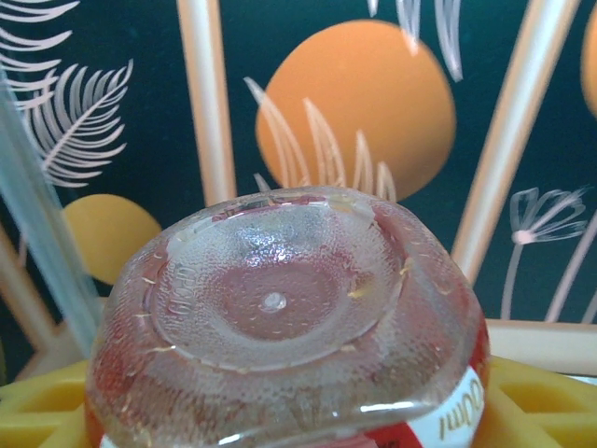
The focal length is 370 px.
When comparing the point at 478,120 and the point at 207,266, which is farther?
the point at 478,120

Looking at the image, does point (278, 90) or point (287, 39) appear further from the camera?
point (278, 90)

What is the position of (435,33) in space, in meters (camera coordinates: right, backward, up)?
(0.141, -0.374, 0.197)

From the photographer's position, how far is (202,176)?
48.4 cm

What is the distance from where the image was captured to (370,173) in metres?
0.465

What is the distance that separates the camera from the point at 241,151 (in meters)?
0.461

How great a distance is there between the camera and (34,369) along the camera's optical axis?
53.1 cm

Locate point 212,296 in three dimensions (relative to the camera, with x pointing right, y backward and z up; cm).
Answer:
(-1.8, -7.8, -1.5)

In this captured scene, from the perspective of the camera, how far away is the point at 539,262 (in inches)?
20.71

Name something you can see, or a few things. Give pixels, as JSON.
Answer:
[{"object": "clear red-label bottle", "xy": [280, 299]}]

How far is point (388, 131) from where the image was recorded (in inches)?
17.08

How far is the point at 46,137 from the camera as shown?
0.465 m

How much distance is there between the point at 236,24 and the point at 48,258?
1.390 feet

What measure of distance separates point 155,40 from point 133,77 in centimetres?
5.0

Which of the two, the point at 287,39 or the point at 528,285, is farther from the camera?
the point at 528,285

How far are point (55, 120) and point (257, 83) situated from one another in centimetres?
25.9

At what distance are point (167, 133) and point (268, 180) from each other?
0.448 feet

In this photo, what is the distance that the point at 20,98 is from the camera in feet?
1.436
